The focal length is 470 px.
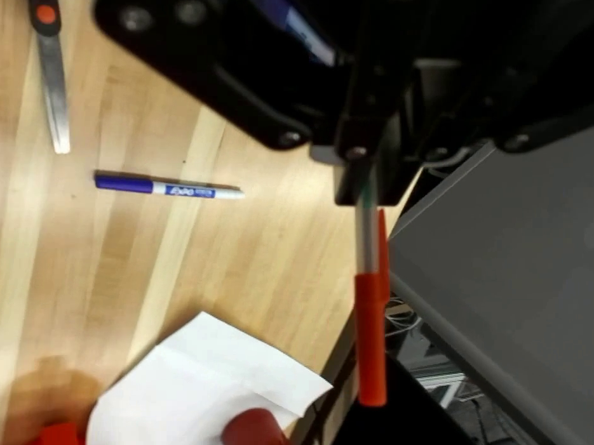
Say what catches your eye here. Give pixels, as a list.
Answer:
- slim red-capped clear pen [371,338]

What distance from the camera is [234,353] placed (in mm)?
388

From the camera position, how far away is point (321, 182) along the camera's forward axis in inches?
13.49

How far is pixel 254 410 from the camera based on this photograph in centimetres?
42.7

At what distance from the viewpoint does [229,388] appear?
40.4 centimetres
